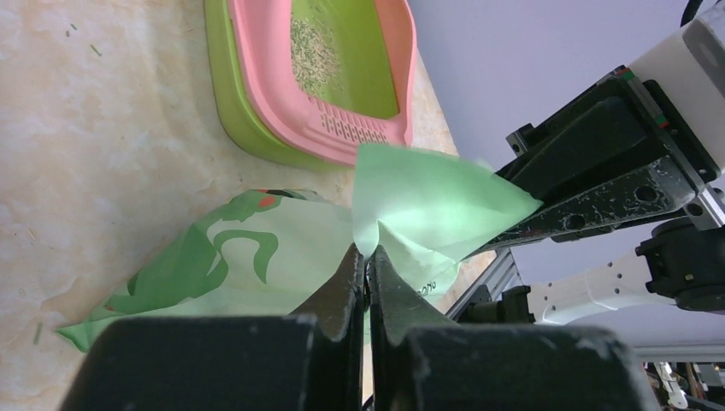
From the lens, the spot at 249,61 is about 351 mm away.
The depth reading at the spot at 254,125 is 357 mm.
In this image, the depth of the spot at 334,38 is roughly 623 mm.
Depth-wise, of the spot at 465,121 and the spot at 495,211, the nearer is the spot at 495,211.
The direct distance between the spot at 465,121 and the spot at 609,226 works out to 802 mm.
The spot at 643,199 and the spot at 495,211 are 61 mm apart.
